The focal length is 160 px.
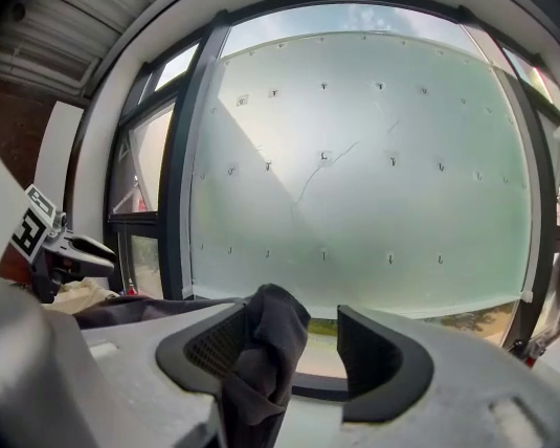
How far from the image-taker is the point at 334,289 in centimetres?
46.0

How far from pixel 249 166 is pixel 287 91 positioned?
327mm

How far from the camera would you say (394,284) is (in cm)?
39.9

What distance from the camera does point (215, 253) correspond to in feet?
1.979

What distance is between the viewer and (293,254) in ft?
1.639

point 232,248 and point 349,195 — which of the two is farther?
point 232,248

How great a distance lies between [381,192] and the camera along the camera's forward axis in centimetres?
40.9

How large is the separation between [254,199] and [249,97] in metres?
0.434

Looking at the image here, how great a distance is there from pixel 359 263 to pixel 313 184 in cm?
28.1

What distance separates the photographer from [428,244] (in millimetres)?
363

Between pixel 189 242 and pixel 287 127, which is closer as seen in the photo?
pixel 287 127

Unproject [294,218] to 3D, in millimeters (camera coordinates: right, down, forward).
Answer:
(46, -19, 496)

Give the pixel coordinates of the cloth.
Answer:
[267, 352]

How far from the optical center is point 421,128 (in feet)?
1.158

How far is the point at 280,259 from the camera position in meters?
0.515

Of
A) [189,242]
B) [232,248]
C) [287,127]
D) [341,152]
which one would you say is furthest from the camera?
[189,242]

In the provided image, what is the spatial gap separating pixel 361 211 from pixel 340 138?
241mm

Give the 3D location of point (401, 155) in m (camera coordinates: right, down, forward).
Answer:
(0.368, -0.215, 0.383)
